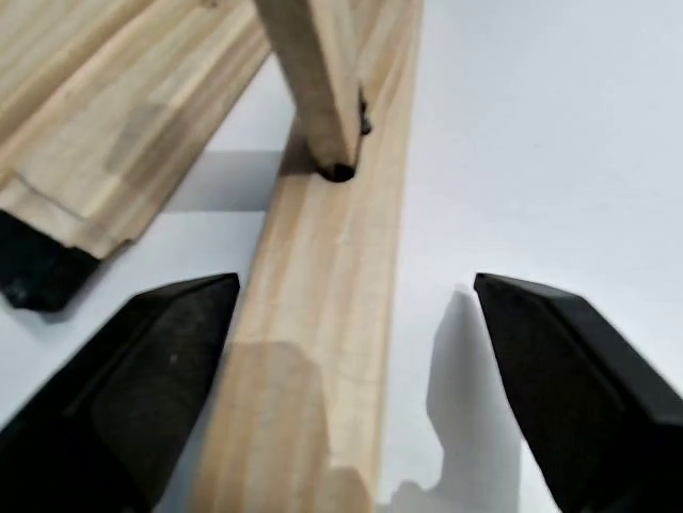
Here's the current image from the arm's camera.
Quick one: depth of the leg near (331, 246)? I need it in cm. around 7.5 centimetres
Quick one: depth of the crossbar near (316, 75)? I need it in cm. around 5.4 centimetres
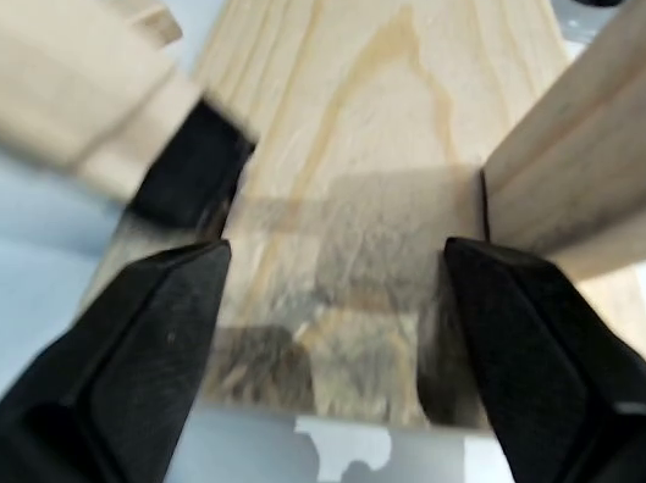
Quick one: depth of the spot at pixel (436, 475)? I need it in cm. around 9.2 centimetres
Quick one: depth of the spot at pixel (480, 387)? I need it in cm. around 7.8 centimetres
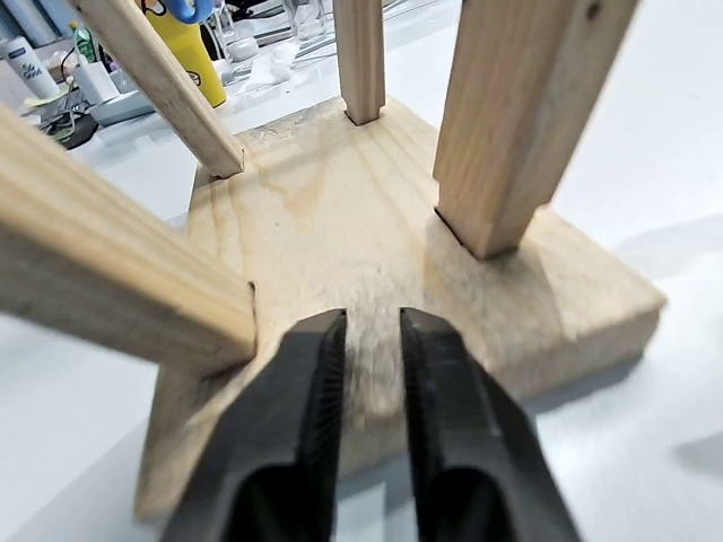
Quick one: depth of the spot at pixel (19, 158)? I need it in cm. around 7.1 centimetres
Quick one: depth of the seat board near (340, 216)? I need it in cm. around 15.8 centimetres
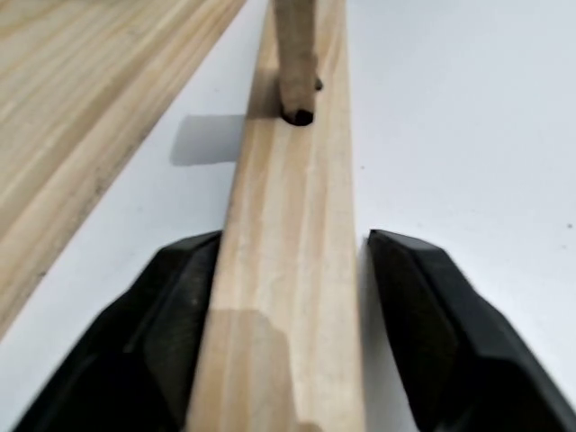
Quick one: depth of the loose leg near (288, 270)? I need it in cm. around 7.2 centimetres
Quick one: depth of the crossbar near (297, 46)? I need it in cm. around 7.5 centimetres
